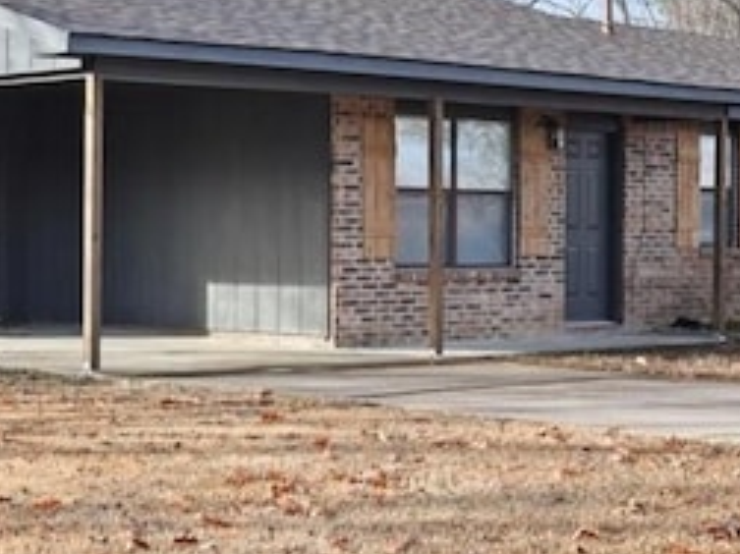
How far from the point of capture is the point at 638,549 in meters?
7.09

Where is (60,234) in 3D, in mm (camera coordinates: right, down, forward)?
(-3442, -474, 19579)

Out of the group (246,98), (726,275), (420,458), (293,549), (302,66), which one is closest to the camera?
(293,549)

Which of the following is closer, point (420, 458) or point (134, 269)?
point (420, 458)

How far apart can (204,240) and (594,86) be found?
4069mm

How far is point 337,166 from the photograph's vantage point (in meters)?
15.9

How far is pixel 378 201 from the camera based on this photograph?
1614 cm

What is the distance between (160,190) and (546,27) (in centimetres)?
516

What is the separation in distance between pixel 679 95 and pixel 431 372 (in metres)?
5.29

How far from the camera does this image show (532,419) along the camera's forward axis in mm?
11075

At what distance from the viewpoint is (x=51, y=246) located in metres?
19.7

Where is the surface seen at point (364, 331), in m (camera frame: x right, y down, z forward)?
(-0.06, 0.49, 16.11)

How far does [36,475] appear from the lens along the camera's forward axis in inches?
340

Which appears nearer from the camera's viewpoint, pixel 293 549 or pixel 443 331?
pixel 293 549

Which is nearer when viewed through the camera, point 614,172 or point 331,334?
point 331,334

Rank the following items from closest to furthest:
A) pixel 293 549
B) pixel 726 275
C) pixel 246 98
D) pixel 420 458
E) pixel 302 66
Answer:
pixel 293 549 → pixel 420 458 → pixel 302 66 → pixel 246 98 → pixel 726 275

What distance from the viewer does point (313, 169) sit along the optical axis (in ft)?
53.2

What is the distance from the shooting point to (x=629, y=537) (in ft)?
24.0

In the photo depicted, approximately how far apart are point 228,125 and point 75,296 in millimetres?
3423

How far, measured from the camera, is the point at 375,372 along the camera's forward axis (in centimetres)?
1418

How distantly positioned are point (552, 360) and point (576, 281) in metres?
3.37

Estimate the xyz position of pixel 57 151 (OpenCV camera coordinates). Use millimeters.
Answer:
(-3474, -1392, 19551)

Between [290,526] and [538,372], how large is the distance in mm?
7061
